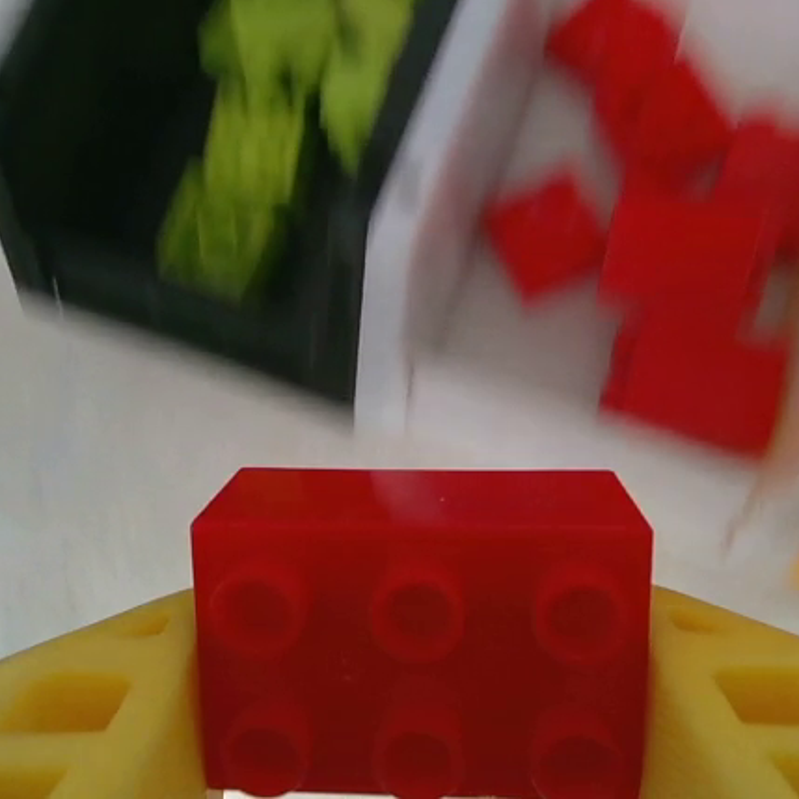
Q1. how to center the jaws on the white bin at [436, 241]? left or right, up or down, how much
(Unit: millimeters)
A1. Right by 5 mm and up by 15 mm

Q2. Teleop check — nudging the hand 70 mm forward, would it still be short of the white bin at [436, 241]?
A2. Yes

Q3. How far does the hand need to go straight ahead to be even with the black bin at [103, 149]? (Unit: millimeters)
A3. 176 mm

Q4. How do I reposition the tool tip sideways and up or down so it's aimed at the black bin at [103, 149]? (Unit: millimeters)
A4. Left by 103 mm and up by 27 mm

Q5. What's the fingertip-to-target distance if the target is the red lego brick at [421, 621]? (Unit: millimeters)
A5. 20 mm

